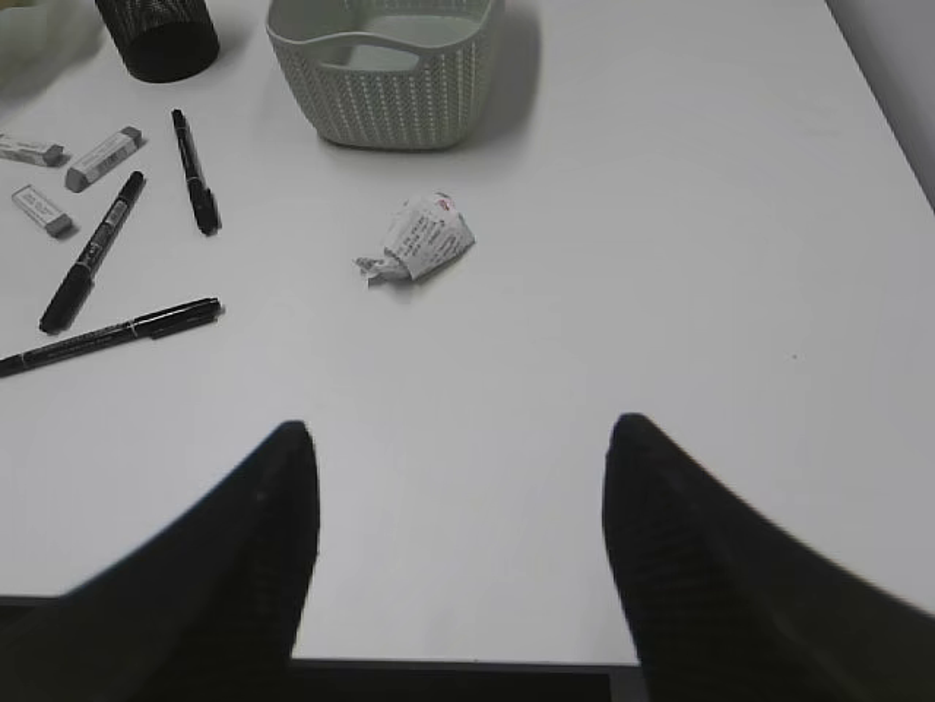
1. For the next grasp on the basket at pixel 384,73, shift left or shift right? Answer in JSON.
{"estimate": "left"}
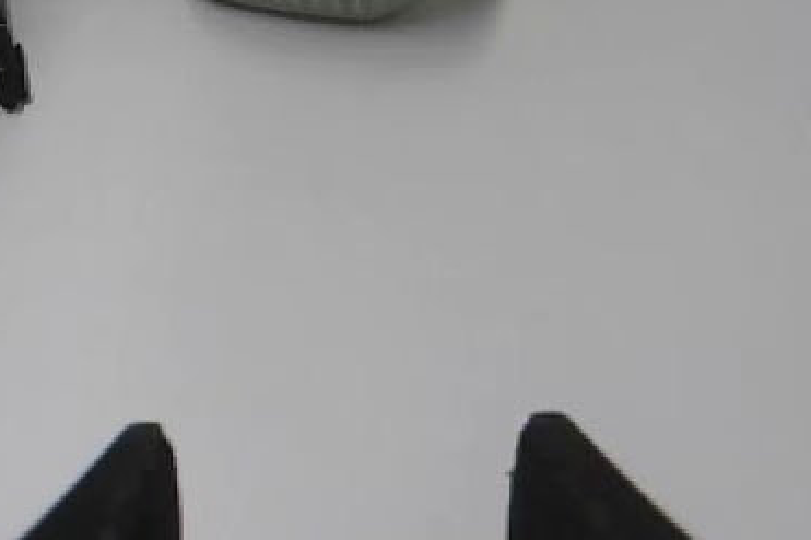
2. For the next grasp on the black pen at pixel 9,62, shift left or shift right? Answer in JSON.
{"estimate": "left"}
